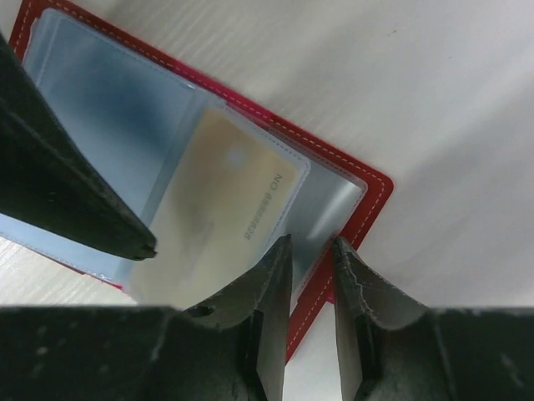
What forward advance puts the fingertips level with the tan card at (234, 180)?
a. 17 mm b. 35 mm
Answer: a
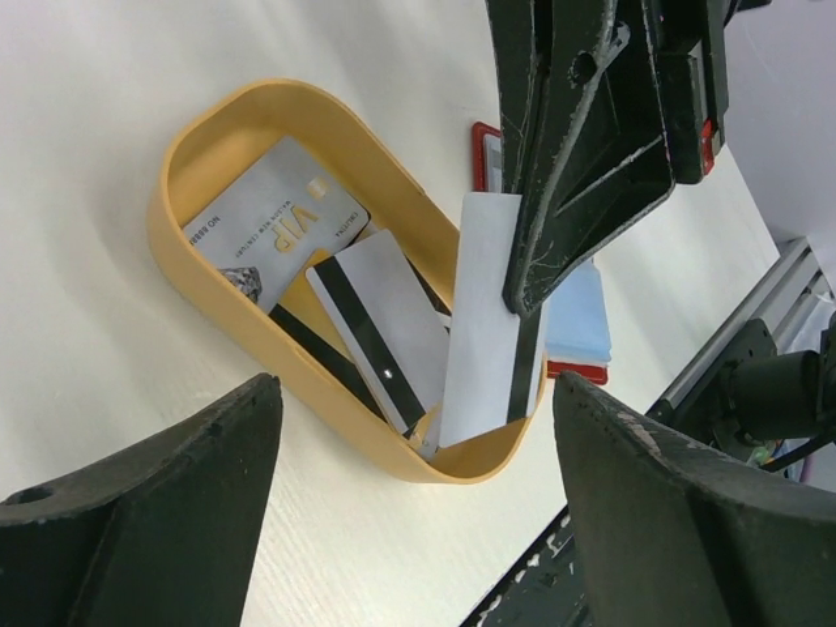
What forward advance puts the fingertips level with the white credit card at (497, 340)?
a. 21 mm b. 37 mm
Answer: b
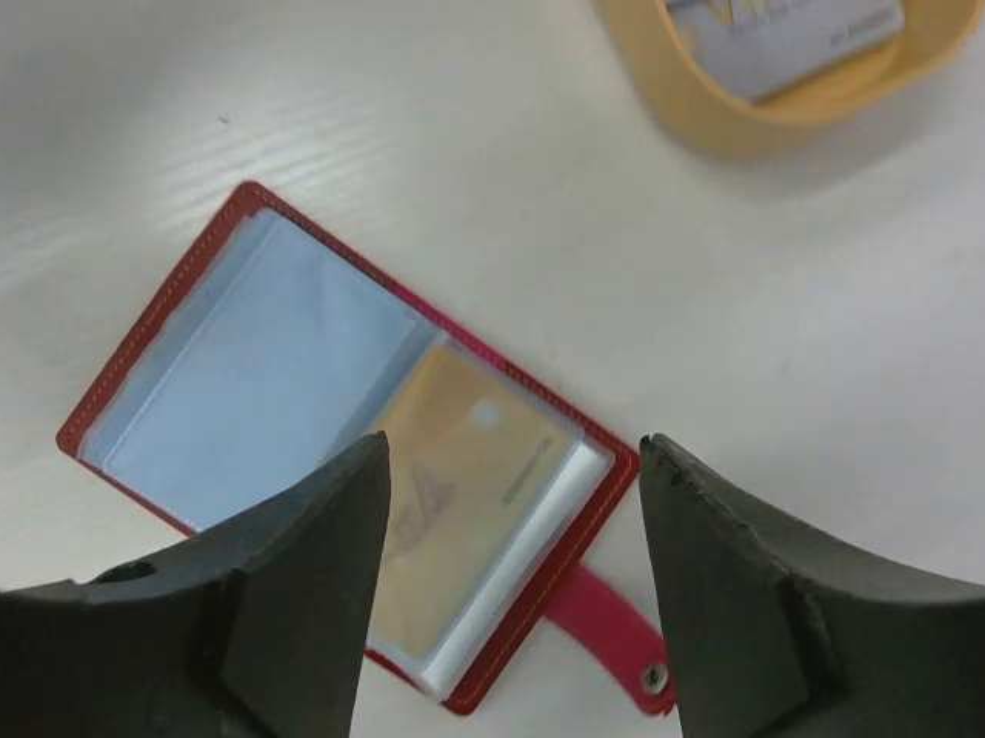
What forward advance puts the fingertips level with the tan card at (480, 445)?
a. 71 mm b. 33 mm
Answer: b
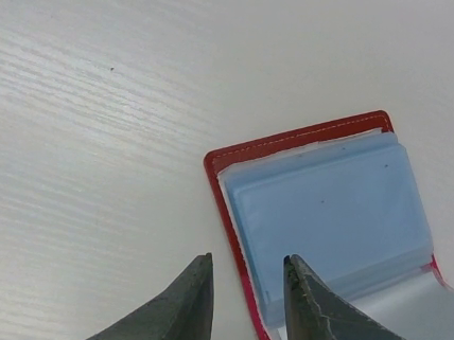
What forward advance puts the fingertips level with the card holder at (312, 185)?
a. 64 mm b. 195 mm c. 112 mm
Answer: a
